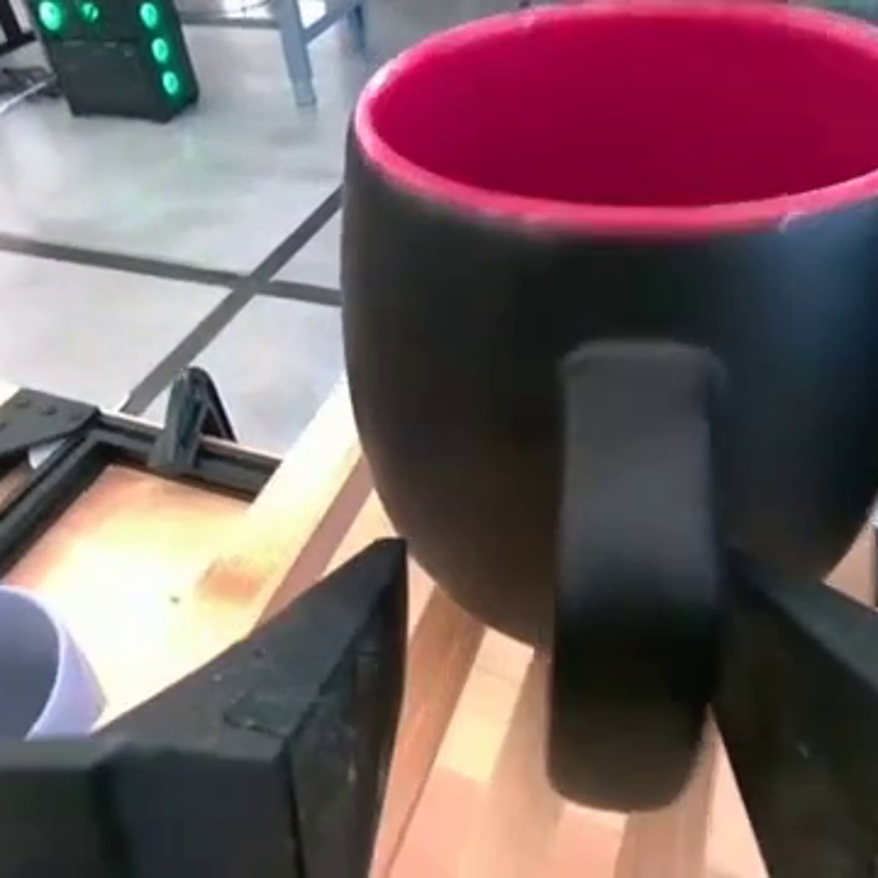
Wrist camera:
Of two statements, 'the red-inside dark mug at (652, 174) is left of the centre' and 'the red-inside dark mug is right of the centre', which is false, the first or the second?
the first

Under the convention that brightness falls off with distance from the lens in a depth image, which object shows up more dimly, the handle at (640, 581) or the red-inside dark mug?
the red-inside dark mug

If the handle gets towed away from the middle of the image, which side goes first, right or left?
right

